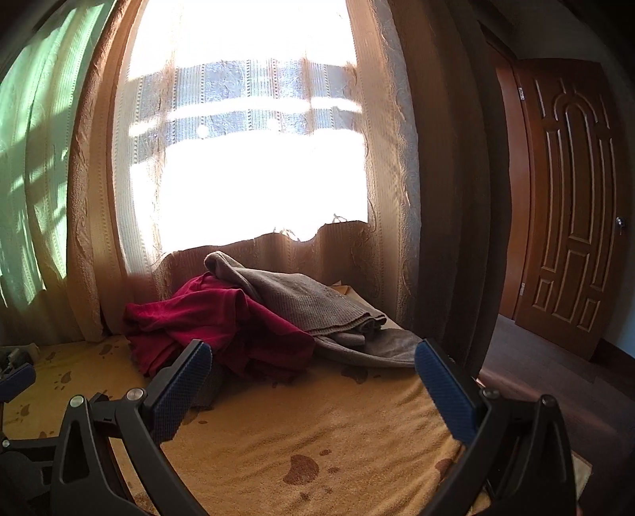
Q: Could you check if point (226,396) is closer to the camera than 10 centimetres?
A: no
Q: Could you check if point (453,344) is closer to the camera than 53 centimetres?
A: no
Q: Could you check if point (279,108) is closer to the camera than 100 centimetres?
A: yes
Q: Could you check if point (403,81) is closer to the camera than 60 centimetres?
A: yes
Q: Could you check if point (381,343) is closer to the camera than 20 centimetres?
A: no
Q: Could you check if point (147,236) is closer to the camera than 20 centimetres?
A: no
